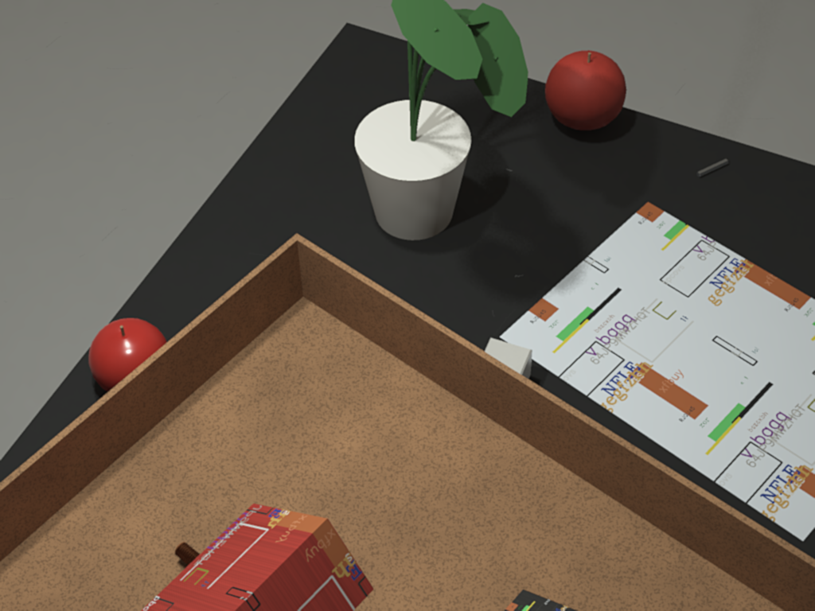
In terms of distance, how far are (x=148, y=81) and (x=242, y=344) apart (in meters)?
1.430

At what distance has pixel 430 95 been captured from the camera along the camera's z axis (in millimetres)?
1429

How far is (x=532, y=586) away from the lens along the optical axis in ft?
3.542

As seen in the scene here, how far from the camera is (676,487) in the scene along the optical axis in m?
1.059

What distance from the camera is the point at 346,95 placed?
1.432 meters

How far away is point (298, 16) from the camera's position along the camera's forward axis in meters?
2.660

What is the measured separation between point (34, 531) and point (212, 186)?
1.321 m

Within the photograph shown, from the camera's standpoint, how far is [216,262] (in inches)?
50.93

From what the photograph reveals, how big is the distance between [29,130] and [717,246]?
150.9 cm

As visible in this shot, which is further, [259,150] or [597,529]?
[259,150]

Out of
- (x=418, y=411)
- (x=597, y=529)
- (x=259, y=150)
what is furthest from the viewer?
(x=259, y=150)

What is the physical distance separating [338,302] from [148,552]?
264 millimetres

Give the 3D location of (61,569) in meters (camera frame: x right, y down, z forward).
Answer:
(-0.258, 0.197, 1.094)

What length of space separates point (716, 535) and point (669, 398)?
0.517 ft

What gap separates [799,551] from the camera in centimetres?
101.3

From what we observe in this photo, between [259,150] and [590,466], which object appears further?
[259,150]

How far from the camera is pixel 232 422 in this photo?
1.179 metres

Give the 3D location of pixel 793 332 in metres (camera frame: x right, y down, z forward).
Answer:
(0.324, 0.023, 1.233)

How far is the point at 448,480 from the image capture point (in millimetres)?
1140

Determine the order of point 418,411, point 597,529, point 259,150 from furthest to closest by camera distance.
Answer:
point 259,150 → point 418,411 → point 597,529

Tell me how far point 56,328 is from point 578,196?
43.46 inches

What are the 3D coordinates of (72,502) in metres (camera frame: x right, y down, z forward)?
(-0.259, 0.152, 1.132)
